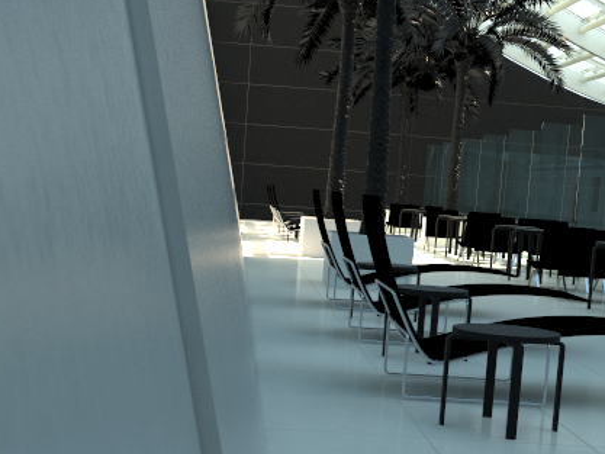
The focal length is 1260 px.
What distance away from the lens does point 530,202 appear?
26.4 m

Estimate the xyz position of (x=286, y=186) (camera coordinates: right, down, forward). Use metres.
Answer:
(-0.51, -1.25, 40.32)

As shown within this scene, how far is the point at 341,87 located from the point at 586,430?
15227 mm

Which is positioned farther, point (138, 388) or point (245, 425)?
point (245, 425)

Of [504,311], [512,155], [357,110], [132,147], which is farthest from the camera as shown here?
[357,110]

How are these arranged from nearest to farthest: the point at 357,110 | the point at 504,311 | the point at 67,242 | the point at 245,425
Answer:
the point at 67,242 → the point at 245,425 → the point at 504,311 → the point at 357,110

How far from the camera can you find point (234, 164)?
4021cm

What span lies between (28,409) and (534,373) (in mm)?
8529

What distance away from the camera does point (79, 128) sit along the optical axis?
67cm

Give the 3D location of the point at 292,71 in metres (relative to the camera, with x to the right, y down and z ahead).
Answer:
(-0.32, -4.81, 40.18)

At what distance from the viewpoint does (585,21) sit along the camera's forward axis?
34.0m

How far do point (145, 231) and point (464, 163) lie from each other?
31649 millimetres

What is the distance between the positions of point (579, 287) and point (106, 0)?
17.7m

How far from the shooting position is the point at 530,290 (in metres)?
10.2

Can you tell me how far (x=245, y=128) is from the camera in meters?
40.2

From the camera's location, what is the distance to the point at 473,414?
22.6ft

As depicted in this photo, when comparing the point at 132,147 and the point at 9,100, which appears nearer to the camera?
the point at 9,100

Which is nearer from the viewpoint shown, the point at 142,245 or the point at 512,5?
the point at 142,245

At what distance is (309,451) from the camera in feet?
18.4

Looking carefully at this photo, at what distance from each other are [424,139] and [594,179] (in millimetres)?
19591

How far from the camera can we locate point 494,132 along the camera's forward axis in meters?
40.6

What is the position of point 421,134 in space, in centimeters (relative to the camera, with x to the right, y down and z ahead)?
(377, -290, 4047)

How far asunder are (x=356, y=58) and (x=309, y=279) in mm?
22889
